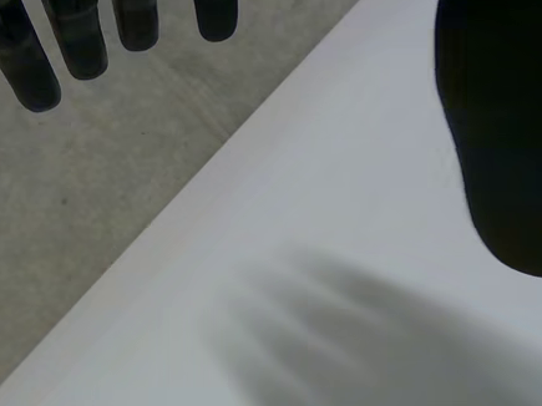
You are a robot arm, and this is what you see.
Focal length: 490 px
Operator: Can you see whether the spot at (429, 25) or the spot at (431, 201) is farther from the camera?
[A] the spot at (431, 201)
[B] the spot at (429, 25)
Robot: B
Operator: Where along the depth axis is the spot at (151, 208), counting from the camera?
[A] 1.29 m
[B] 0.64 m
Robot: B
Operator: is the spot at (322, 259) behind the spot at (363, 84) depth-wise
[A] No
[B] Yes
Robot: A
